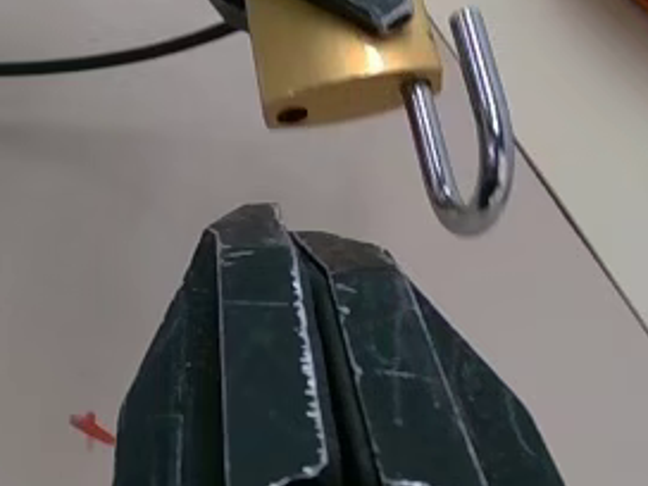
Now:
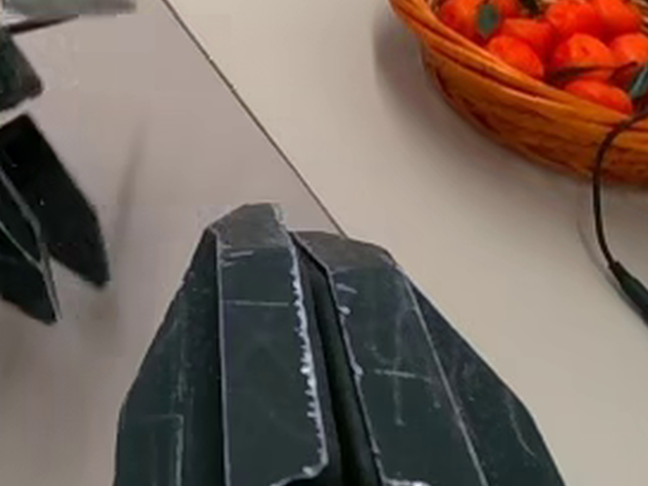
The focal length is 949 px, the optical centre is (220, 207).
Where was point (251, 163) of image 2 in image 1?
hidden
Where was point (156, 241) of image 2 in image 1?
hidden
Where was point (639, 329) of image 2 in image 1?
out of view
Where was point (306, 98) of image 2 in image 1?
out of view
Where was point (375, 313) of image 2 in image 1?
on the gripper
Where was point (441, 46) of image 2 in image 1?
out of view
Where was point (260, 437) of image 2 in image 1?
on the gripper
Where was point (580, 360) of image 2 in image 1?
out of view
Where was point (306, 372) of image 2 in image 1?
on the gripper
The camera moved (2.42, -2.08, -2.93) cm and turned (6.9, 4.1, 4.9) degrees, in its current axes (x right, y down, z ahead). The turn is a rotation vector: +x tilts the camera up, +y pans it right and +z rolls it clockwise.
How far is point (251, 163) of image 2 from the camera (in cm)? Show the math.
Match in image 1: hidden, so can't triangulate
Estimated depth ≈ 49.3 cm
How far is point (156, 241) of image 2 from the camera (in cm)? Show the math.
Match in image 1: hidden, so can't triangulate
Estimated depth ≈ 43.3 cm
